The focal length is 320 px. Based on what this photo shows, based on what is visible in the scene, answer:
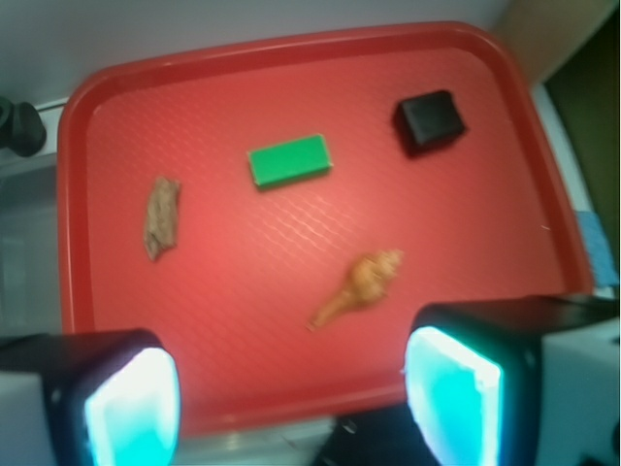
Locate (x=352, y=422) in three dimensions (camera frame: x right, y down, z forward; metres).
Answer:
(0.039, 0.125, 0.211)

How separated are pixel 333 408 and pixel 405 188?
0.174 meters

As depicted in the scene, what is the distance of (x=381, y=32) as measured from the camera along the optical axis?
27.5 centimetres

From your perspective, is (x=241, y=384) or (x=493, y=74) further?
(x=493, y=74)

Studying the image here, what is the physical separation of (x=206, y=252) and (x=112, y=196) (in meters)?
0.093

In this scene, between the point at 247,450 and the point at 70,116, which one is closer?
the point at 247,450

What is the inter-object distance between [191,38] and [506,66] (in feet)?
0.924

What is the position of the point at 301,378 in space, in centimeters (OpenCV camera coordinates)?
(0.5, 10.1, 22.9)

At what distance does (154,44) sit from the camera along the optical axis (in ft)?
0.856

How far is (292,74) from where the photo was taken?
278 mm

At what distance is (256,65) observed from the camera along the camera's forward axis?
0.277 meters

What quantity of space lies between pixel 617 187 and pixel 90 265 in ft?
1.454

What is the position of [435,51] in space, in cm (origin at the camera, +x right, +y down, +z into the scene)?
(13.0, -17.2, 28.5)

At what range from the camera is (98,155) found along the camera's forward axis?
10.37 inches

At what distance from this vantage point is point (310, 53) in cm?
27.7

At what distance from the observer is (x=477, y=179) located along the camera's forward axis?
0.261 metres

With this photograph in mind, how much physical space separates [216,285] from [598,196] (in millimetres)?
339

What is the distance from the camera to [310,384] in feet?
0.748

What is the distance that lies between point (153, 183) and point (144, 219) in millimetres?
31

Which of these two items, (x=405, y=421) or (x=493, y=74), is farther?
(x=493, y=74)

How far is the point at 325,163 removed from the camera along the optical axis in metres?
0.246
